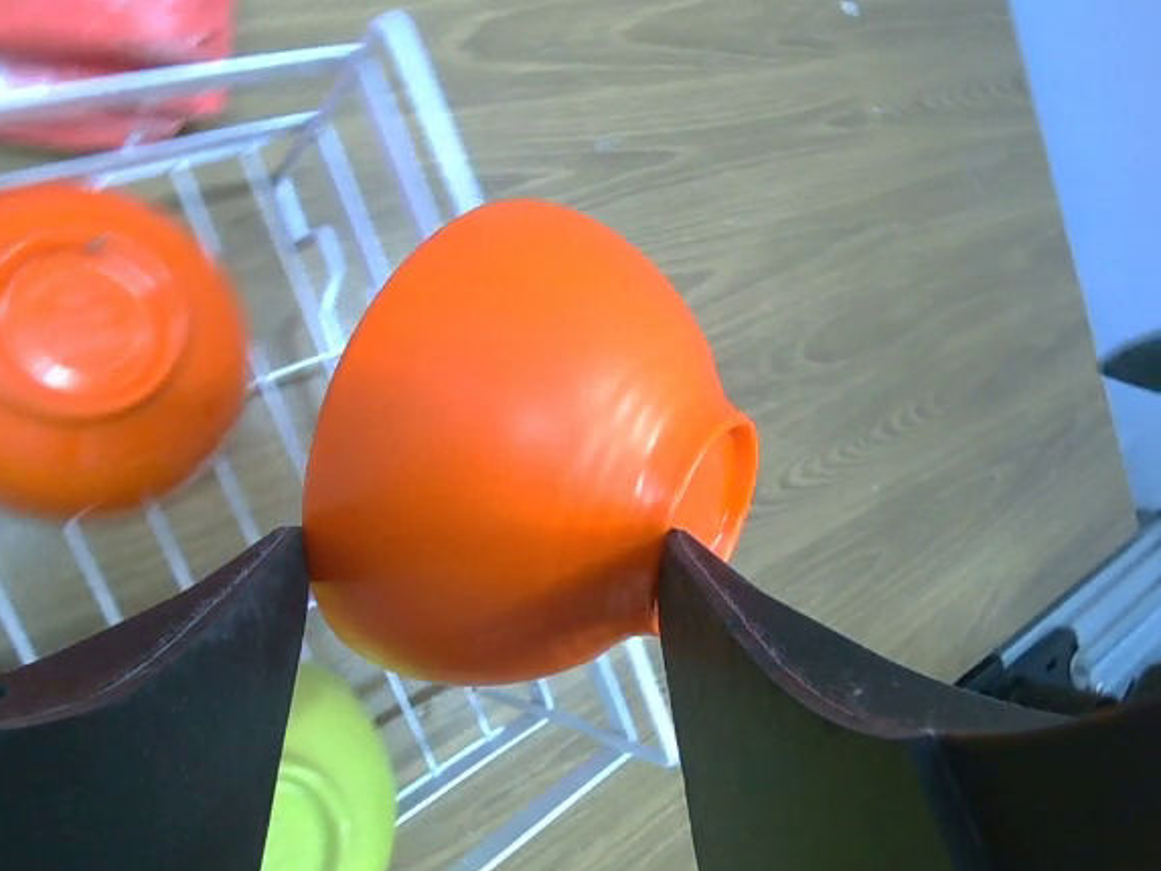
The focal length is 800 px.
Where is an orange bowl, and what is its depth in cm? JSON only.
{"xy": [59, 335], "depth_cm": 21.2}
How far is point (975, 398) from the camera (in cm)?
59.7
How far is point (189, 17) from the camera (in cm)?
28.5
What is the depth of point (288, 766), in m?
0.230
